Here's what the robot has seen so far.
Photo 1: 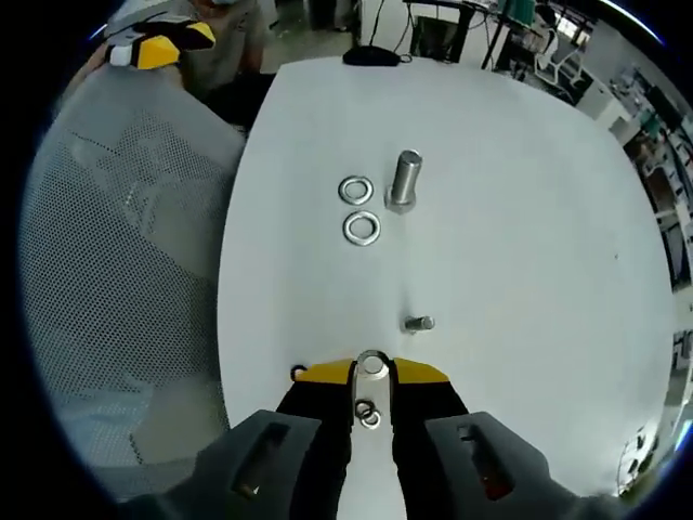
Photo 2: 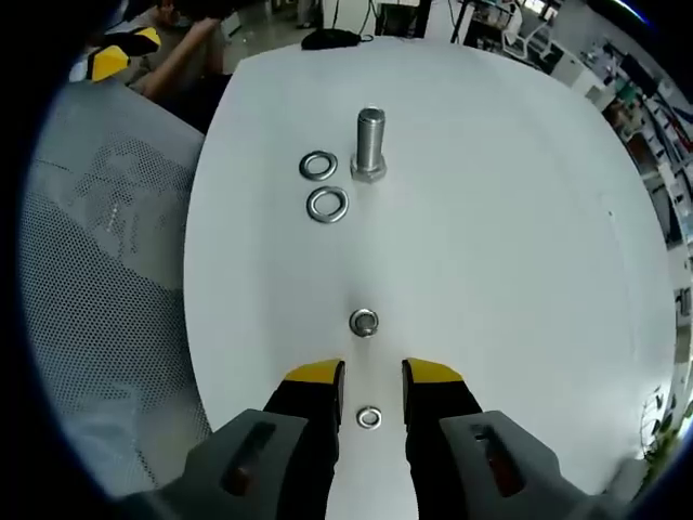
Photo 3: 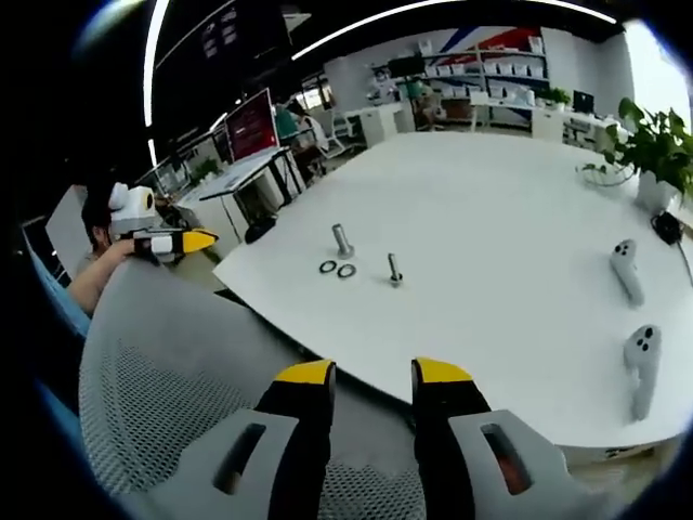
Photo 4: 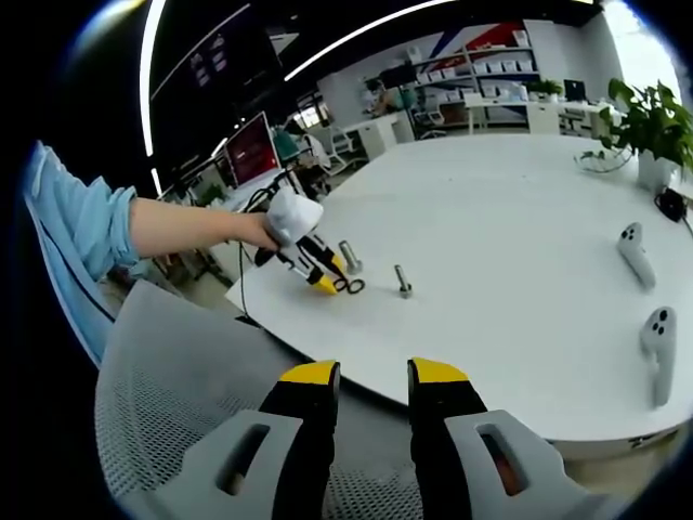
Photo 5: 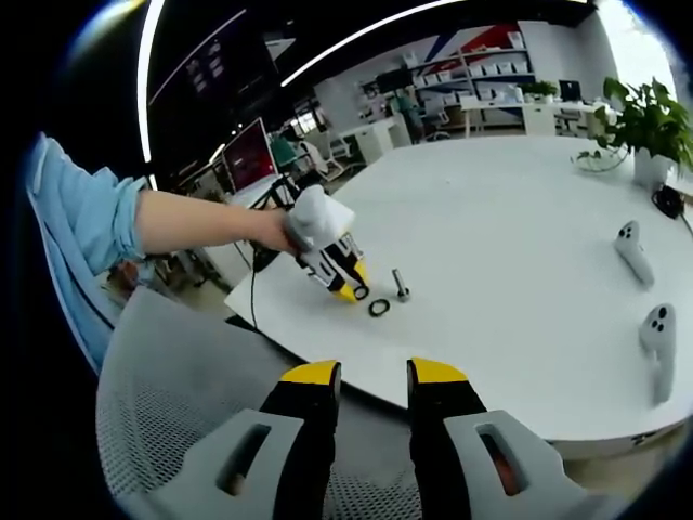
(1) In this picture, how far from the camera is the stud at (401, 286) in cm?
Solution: 34.3 cm
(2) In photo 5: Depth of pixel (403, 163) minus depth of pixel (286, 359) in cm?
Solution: 56.9 cm
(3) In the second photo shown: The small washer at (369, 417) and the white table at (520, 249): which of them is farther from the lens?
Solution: the white table
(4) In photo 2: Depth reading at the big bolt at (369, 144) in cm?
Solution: 16.4 cm
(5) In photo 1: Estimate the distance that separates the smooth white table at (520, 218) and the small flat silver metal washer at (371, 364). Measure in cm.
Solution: 24.3 cm
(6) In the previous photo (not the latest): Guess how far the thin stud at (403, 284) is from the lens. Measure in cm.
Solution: 34.3 cm
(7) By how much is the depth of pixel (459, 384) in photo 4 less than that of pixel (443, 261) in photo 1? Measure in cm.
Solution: 13.7 cm
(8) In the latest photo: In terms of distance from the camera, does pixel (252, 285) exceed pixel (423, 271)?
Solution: yes
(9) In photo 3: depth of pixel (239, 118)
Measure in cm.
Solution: 71.6 cm
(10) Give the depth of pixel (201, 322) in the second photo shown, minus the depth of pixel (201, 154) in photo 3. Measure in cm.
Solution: -372.8 cm
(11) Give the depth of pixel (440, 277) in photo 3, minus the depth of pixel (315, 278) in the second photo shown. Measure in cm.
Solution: 15.9 cm
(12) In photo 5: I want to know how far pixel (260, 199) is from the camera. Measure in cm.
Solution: 67.4 cm
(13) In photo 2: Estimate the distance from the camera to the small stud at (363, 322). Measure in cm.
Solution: 16.8 cm
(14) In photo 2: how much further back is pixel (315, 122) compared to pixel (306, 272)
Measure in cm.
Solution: 4.7 cm
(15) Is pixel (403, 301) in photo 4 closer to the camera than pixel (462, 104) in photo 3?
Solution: yes
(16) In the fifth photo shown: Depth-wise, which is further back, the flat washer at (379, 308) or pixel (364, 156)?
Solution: pixel (364, 156)
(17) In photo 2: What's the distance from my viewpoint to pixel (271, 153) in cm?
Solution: 21.1 cm
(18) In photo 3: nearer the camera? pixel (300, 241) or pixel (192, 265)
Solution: pixel (300, 241)
